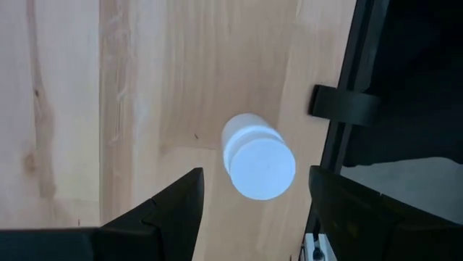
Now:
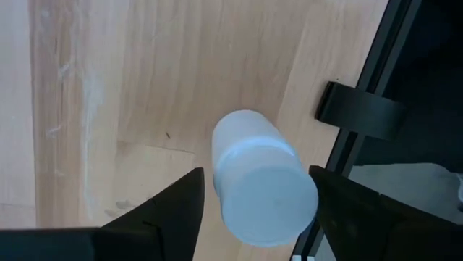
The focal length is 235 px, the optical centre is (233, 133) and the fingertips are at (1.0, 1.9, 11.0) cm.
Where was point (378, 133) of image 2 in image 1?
[360, 120]
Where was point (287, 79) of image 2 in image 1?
[283, 86]
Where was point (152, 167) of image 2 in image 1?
[185, 164]
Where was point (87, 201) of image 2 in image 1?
[136, 195]
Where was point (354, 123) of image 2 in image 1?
[340, 115]
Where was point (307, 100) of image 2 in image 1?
[300, 100]
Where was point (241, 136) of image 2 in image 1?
[239, 128]
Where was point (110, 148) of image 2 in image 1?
[154, 152]
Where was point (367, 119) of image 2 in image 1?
[349, 111]
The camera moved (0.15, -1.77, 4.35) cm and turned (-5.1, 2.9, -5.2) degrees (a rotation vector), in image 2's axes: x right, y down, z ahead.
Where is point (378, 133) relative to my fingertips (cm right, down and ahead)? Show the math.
Same point in image 1: (360, 120)
Lens distortion: small
Without the rotation = (360, 120) rotated by (5.1, -2.9, 5.2) degrees = (347, 110)
Disparity in x = 347 − 378 = -31 px
Pixels from centre = 347 − 233 = 114 px
Depth = (focal length × move right − pixels from centre × move ahead) ÷ disparity = (235 × 0.15 − 114 × 4.35) ÷ (-31) = (35.25 − 495.9) ÷ (-31) = -460.65 ÷ (-31) = 14.9 cm
Right of the camera = (x − centre x) × depth ÷ focal length = (378 − 233) × 14.9 ÷ 235 = 9.2 cm
Down from the camera = (y − centre y) × depth ÷ focal length = (133 − 133) × 14.9 ÷ 235 = 0.0 cm
Offset = (right, down, depth) − fingertips = (9.2, 0.0, 14.9) − (1.0, 1.9, 11.0) = (8.2, -1.9, 3.9) cm
Would closing now pinch that exact spot? no
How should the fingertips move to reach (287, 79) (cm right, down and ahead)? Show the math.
Same point in image 1: (283, 86)
Lens distortion: small, but the shift is too small to rely on once the turn is undone
Depth by eye ≈ 14.2 cm
Right of the camera = (x − centre x) × depth ÷ focal length = (287 − 233) × 14.2 ÷ 235 = 3.3 cm
Down from the camera = (y − centre y) × depth ÷ focal length = (79 − 133) × 14.2 ÷ 235 = -3.3 cm
Offset = (right, down, depth) − fingertips = (3.3, -3.3, 14.2) − (1.0, 1.9, 11.0) = (2.3, -5.2, 3.2) cm
Would closing now pinch that exact spot? no
